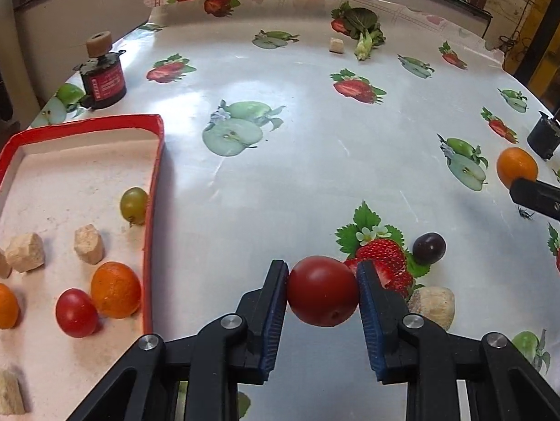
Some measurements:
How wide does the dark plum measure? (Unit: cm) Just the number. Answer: 2.9
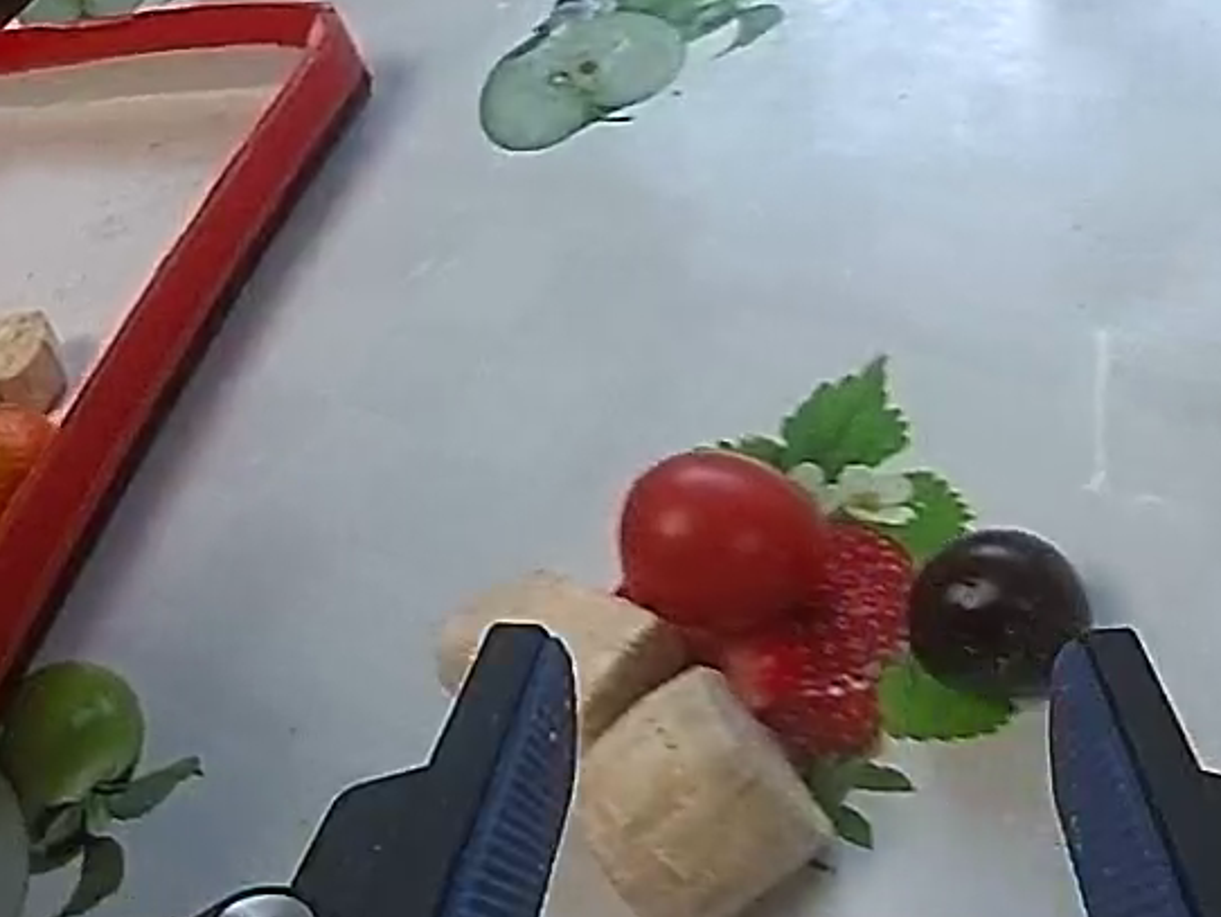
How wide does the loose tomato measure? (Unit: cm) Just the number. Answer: 3.5
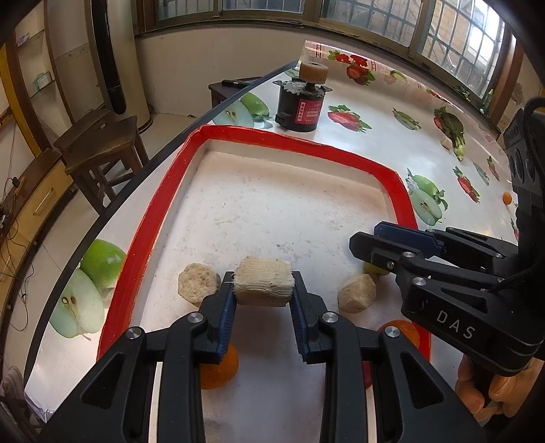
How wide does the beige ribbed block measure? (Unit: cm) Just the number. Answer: 3.1
